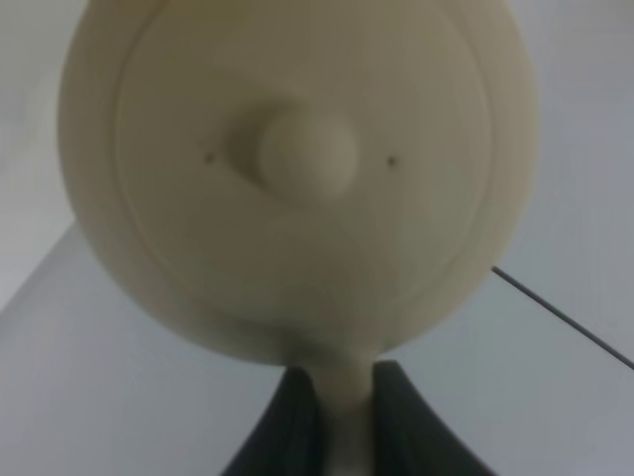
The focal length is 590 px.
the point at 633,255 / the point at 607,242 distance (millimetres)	12
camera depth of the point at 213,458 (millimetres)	281
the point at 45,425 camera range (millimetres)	290
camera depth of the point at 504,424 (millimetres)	290
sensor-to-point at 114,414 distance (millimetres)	287
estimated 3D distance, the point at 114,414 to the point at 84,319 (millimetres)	47
